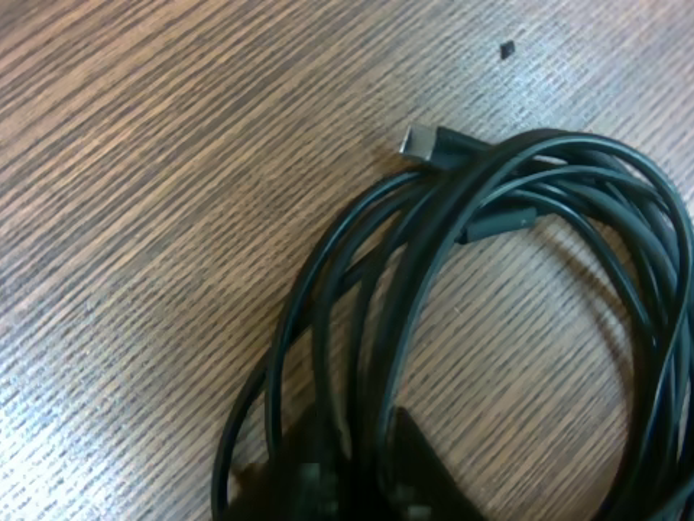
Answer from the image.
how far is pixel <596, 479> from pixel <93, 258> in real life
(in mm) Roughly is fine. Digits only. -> 145
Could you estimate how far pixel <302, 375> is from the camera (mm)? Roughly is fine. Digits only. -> 111
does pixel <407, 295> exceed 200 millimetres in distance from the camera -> Nope
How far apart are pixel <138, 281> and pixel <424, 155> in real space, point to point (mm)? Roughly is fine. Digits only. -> 73
